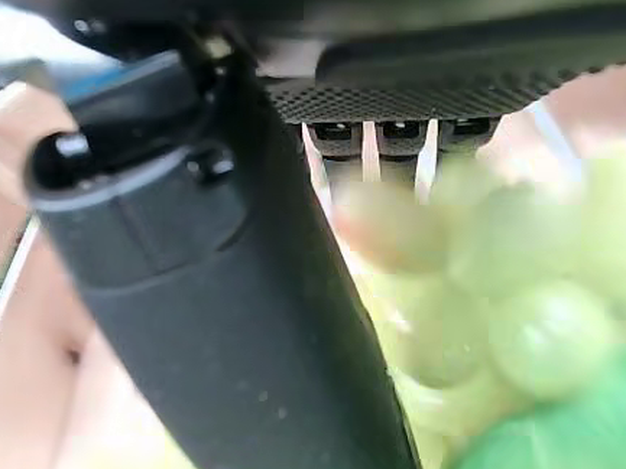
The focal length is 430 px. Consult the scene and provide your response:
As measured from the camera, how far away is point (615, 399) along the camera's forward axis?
0.291 ft

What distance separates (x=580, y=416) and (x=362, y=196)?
7.5cm

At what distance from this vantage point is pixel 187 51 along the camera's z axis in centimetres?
4.9

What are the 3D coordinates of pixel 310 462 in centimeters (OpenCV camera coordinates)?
(0.0, 3.4, 6.3)

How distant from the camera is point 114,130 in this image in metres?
0.050

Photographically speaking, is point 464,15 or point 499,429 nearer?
point 464,15

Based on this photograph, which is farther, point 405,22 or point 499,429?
point 499,429

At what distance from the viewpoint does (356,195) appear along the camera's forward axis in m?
0.123

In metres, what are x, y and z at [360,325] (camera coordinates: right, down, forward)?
(0.007, 0.014, 0.066)

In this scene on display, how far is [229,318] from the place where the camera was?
5.3cm

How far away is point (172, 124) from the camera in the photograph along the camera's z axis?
0.049 meters

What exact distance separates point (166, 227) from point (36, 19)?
0.029m

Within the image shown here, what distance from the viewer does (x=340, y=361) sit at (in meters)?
0.061

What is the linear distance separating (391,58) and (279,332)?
0.038 metres

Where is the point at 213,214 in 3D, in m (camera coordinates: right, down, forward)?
(-0.011, -0.002, 0.049)

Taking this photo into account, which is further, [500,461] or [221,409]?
[500,461]

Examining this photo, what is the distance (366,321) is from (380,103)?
0.116 ft

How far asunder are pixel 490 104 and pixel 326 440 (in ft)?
0.191

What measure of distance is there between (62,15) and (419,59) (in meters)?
0.042

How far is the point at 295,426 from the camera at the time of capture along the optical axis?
60 mm

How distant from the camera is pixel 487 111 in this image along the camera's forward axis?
72mm
